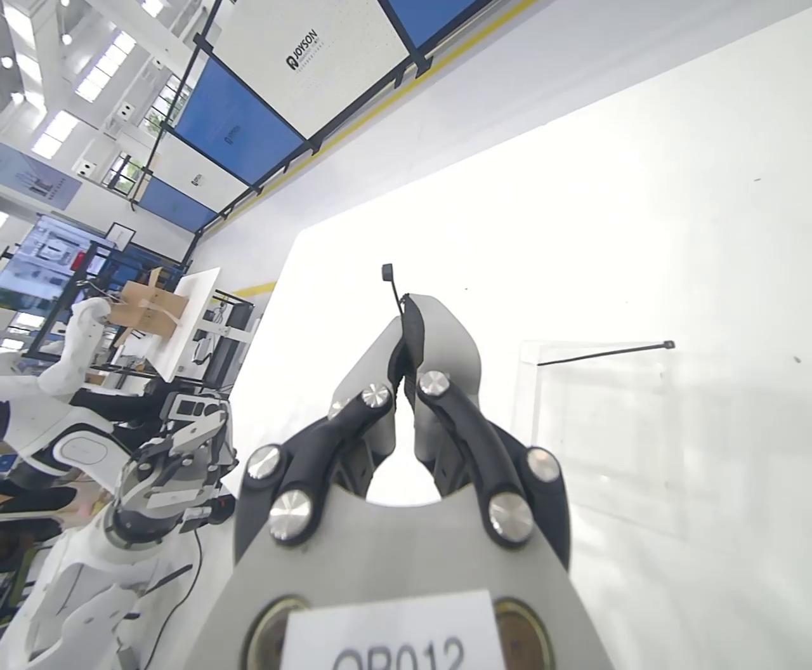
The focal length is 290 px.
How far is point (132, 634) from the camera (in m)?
1.914
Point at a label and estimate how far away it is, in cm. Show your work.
Location: (391, 624)
Edges: (285, 630), (497, 630)
Span in the image = 497 - 285 = 212 px
Real span ≈ 3.3 cm
Depth = focal length × real span / span in the image = 290 × 3.3 / 212 = 4.5 cm
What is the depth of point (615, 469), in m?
0.206
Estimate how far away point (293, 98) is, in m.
2.409
